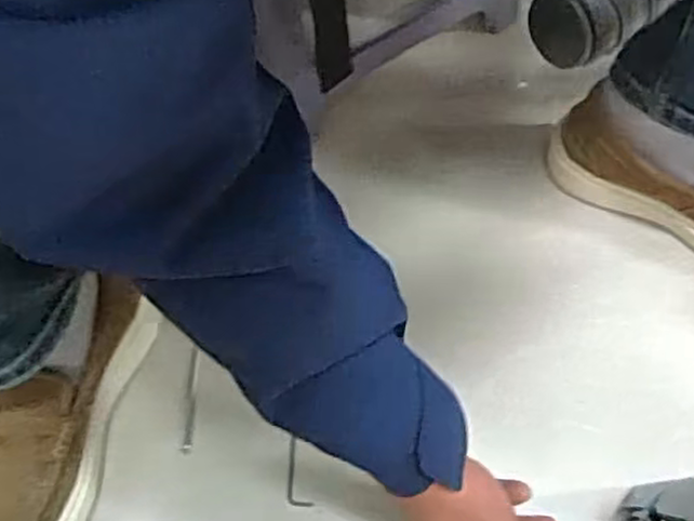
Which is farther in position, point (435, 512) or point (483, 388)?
point (483, 388)

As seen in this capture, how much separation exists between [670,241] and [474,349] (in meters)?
0.201

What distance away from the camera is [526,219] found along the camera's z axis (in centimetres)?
69.1

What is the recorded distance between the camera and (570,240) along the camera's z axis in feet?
2.234

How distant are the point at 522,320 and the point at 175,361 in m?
0.294

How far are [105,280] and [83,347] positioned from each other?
54 millimetres

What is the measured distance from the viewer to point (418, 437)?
0.450 meters

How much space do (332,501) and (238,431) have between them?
9.6 centimetres

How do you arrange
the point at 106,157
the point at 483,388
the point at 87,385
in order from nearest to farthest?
the point at 106,157, the point at 87,385, the point at 483,388

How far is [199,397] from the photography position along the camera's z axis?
2.123 ft

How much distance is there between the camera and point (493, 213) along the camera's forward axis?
0.697 meters

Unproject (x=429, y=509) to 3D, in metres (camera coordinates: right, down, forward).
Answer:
(0.052, 0.152, 0.472)

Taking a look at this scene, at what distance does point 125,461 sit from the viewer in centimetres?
62.9

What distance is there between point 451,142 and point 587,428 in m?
0.289

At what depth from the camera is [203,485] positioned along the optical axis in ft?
2.028

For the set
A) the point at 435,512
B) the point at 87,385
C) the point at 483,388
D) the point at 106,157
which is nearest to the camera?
the point at 106,157

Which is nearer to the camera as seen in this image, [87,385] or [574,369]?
[87,385]

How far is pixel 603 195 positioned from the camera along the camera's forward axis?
0.688m

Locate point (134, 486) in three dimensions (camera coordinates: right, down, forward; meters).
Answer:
(-0.163, 0.176, 0.619)

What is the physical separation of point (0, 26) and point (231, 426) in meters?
0.423

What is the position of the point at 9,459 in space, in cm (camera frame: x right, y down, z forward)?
(-23.2, 13.9, 55.9)

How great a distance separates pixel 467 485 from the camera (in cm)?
45.8

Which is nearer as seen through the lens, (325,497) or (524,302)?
(325,497)
